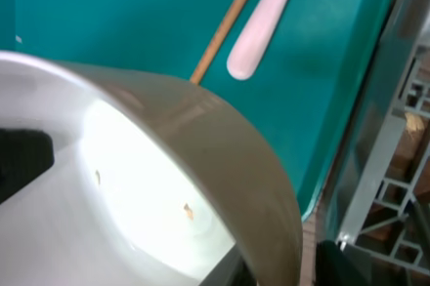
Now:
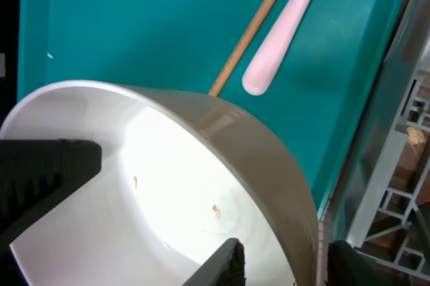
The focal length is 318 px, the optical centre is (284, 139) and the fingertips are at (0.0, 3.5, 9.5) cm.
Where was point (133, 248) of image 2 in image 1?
[96, 250]
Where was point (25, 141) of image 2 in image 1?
out of view
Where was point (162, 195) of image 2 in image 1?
[129, 192]
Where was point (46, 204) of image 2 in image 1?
out of view
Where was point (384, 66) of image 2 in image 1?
[380, 47]
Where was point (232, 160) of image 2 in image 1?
[188, 161]
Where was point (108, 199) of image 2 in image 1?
[67, 196]
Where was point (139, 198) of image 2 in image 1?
[103, 195]
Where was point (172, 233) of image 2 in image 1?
[142, 234]
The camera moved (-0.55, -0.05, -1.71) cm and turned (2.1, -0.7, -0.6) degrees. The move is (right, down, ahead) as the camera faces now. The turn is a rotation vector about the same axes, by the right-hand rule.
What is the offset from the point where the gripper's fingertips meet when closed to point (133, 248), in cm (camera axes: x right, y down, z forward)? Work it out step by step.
Match in image 1: (96, 250)
Lens distortion: small
Without the rotation = (96, 250) rotated by (-2.1, 0.7, 0.6) degrees = (98, 260)
Disparity in x = 98 − 133 = -35 px
Pixels from centre = 98 − 284 = -186 px
Depth = (focal length × move right − pixels from centre × move ahead) ÷ disparity = (318 × (-0.55) − (-186) × (-1.71)) ÷ (-35) = (-174.9 − 318.06) ÷ (-35) = -492.96 ÷ (-35) = 14.1 cm
Right of the camera = (x − centre x) × depth ÷ focal length = (133 − 284) × 14.1 ÷ 318 = -6.7 cm
Down from the camera = (y − centre y) × depth ÷ focal length = (248 − 139) × 14.1 ÷ 318 = 4.8 cm
Offset = (right, down, depth) − fingertips = (-6.7, 4.8, 14.1) − (0.0, 3.5, 9.5) = (-6.7, 1.3, 4.6) cm
Between the fingers? no
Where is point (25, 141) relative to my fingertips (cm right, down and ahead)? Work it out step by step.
Match in image 1: out of view, so can't triangulate
Estimated depth ≈ 10.0 cm
Right of the camera = (x − centre x) × depth ÷ focal length = (25 − 284) × 10.0 ÷ 318 = -8.1 cm
Down from the camera = (y − centre y) × depth ÷ focal length = (141 − 139) × 10.0 ÷ 318 = 0.1 cm
Offset = (right, down, depth) − fingertips = (-8.1, 0.1, 10.0) − (0.0, 3.5, 9.5) = (-8.1, -3.4, 0.5) cm
Between the fingers? no
